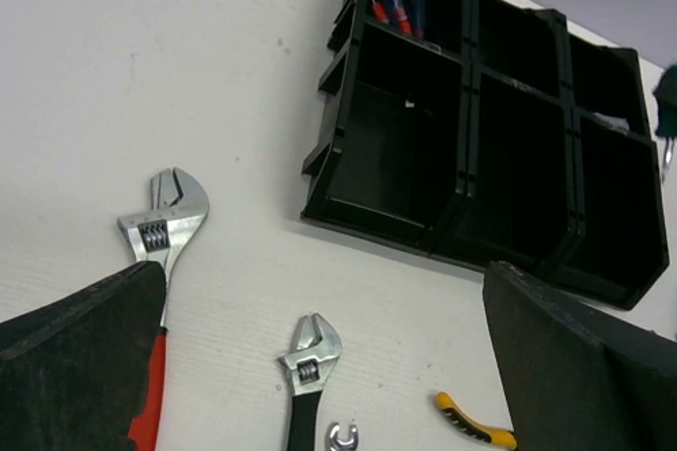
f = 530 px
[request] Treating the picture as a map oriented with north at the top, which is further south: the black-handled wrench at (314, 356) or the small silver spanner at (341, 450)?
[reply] the small silver spanner
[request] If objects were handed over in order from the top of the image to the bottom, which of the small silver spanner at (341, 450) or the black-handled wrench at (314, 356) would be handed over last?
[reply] the small silver spanner
